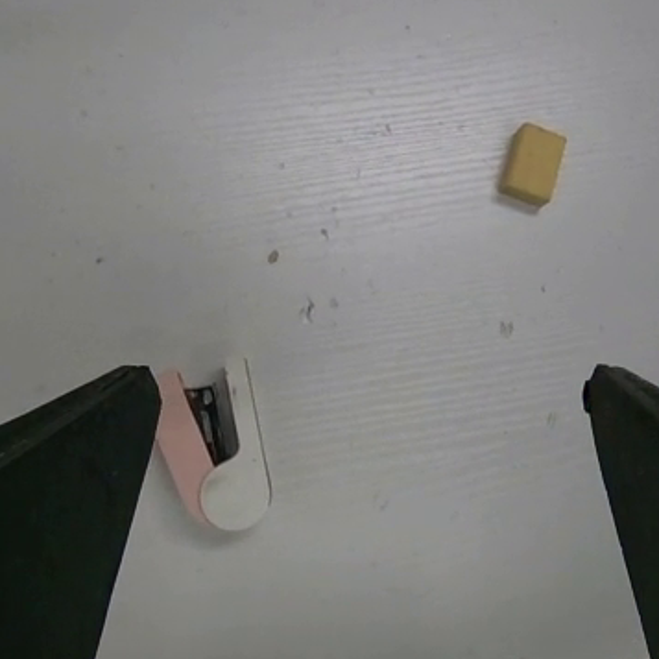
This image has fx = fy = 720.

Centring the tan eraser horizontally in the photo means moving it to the left.
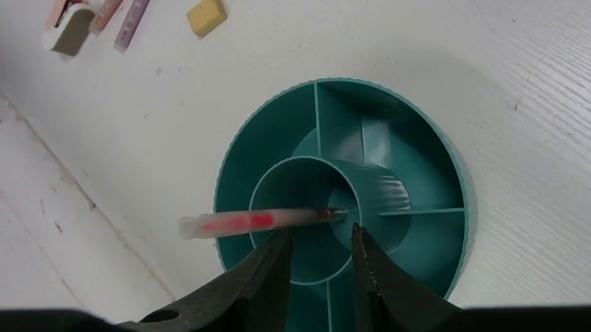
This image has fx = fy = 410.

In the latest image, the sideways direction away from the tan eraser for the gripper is right.
